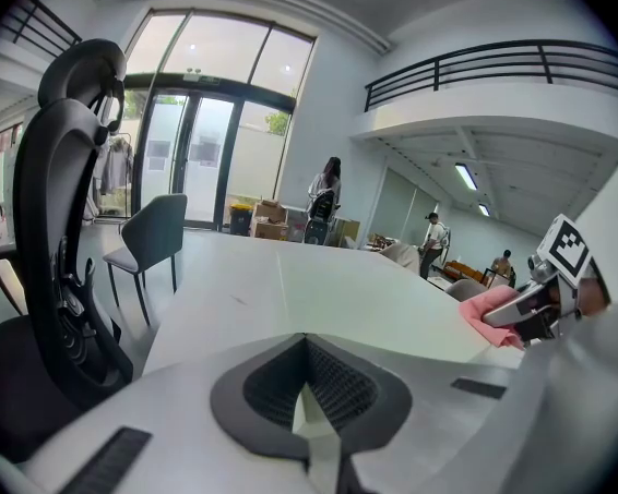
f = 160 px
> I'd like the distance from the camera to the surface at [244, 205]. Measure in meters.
Looks like 2.770 meters.
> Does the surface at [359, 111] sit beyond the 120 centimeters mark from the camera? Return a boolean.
True
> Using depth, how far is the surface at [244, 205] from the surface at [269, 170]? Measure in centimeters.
Around 81.6 centimeters, point to point.
